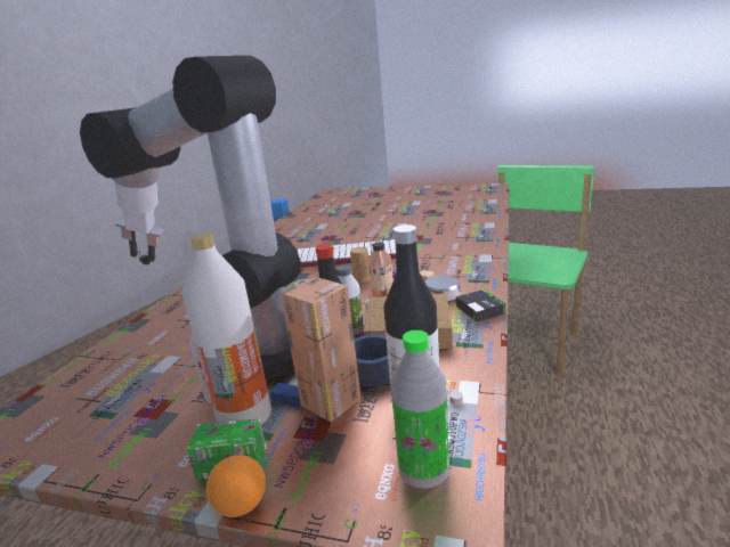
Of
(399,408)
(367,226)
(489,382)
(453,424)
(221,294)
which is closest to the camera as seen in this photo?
(399,408)

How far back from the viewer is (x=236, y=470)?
0.576 metres

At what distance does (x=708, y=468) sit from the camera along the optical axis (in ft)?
5.127

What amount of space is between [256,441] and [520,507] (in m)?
1.183

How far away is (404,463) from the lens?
603mm

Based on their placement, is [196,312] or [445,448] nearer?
[445,448]

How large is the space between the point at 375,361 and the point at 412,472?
8.89 inches

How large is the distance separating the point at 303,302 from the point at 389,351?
144 mm

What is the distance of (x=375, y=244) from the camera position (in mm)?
1114

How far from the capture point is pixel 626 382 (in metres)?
2.008

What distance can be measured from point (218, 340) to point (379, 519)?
319mm

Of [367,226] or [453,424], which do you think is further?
[367,226]

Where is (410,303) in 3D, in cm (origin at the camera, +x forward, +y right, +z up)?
(64.0, 6.1, -4.1)

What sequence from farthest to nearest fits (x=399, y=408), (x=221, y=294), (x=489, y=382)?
(x=489, y=382)
(x=221, y=294)
(x=399, y=408)

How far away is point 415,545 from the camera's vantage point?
0.533 meters

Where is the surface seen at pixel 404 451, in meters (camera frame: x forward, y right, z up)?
(0.594, 0.050, -0.226)

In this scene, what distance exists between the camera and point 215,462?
643 millimetres

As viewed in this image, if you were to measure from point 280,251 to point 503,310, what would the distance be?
48.7cm

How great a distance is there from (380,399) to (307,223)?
110.3cm

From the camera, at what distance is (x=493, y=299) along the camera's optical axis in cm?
101.3

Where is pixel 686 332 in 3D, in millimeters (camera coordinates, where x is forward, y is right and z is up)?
(2312, 1578, -289)

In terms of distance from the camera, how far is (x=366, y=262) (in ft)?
3.975
